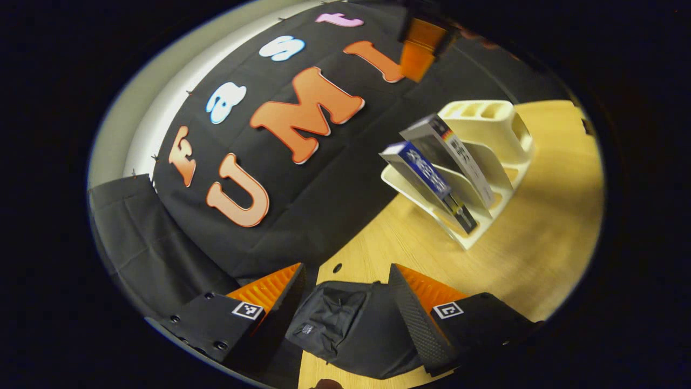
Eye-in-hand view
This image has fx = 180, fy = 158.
Q: how far the surface at <357, 256> from the surface at <475, 181>
Use centimetres.
A: 52.4cm
Q: Find the depth of the surface at <425, 179>. Use centimetres.
A: 27.5cm
Q: Which is more close to camera, the surface at <357, 256> or the surface at <402, 160>?
A: the surface at <402, 160>
Q: Quick one: how much further out is the surface at <251, 119> than the surface at <475, 181>? Use centimetres.
A: 31.1cm
Q: camera to the surface at <361, 216> longer than camera to the surface at <383, 247>? True or false?
A: true
